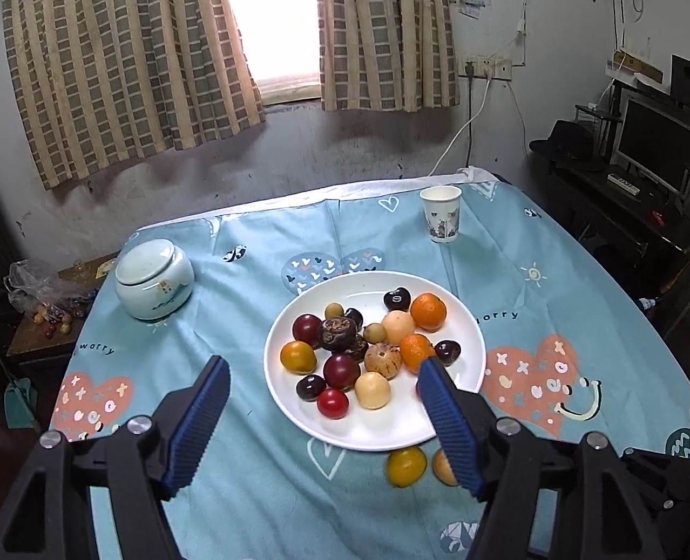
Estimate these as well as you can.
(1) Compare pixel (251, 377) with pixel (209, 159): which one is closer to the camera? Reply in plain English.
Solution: Looks like pixel (251, 377).
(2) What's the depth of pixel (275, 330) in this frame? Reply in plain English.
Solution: The camera is 16 inches from pixel (275, 330).
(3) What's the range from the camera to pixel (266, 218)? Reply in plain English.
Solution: 26 inches from the camera.
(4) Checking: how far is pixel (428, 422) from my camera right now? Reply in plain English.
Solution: Depth: 12 inches.
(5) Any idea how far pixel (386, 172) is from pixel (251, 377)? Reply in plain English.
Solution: ~40 inches
